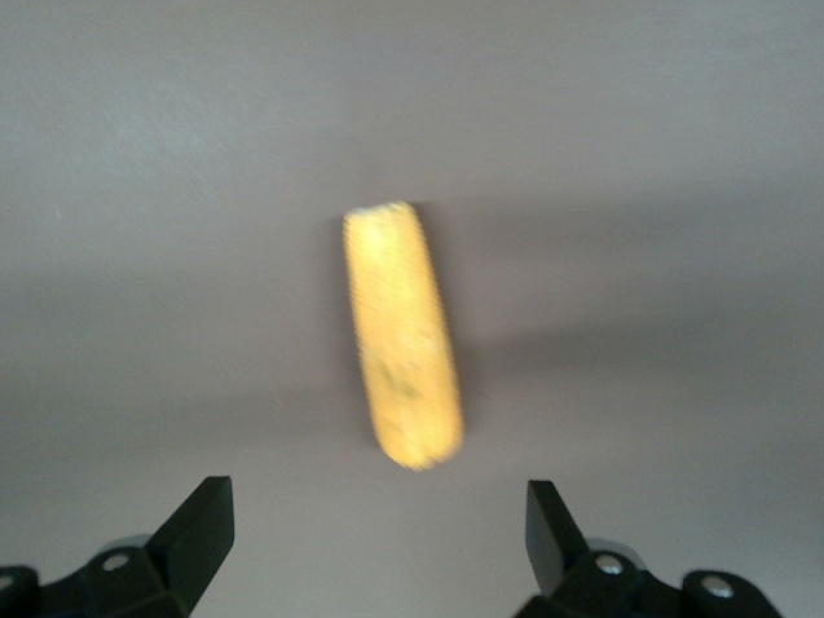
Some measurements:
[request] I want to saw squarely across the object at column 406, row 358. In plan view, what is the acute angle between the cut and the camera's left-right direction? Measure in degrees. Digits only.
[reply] 13
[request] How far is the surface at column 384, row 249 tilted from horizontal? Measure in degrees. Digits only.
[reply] 10
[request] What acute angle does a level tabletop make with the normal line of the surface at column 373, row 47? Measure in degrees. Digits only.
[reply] 90
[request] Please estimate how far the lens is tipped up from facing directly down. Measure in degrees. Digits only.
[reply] 16
